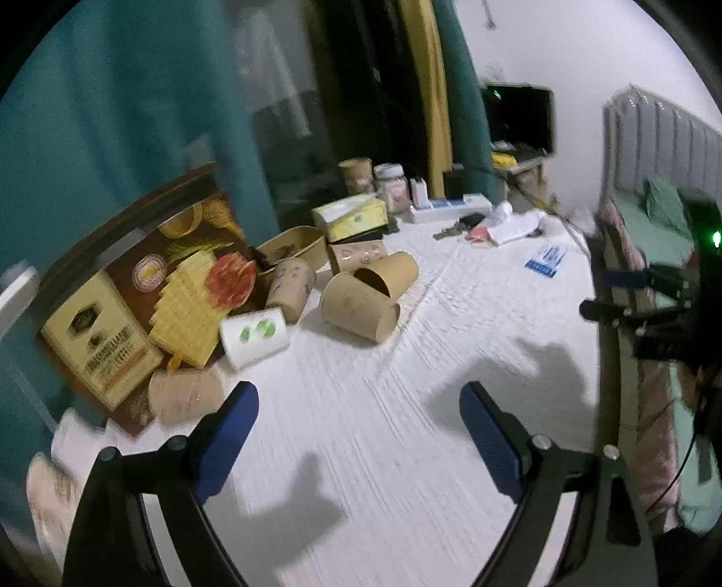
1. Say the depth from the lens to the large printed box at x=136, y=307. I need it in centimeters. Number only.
27.1
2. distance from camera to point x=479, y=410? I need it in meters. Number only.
0.091
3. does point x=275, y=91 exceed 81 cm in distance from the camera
Yep.
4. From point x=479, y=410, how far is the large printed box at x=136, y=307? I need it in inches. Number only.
14.8
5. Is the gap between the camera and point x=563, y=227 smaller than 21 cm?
Nope.
